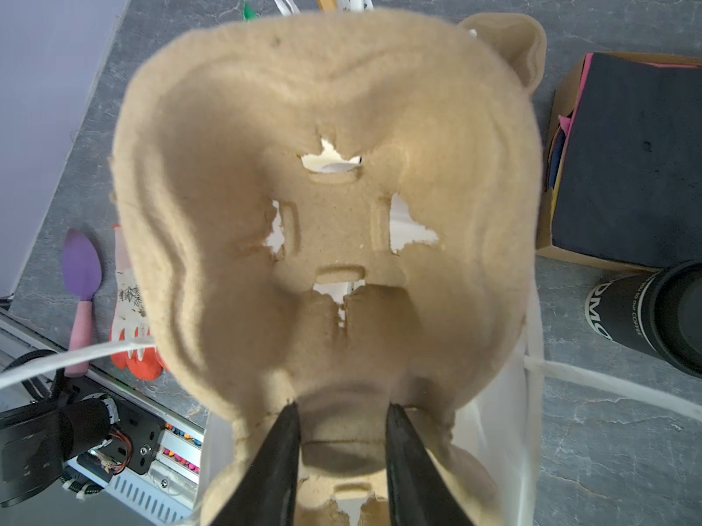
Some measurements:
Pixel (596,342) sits 355 mm from the camera.
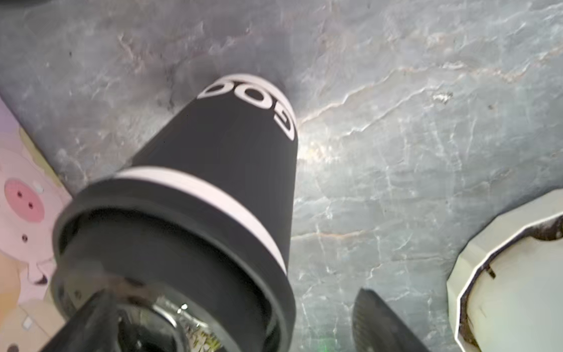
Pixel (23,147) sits 192 mm from the camera.
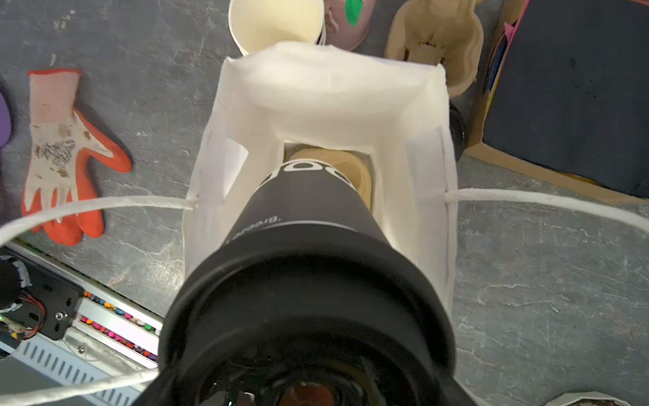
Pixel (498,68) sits 398 mm from the camera.
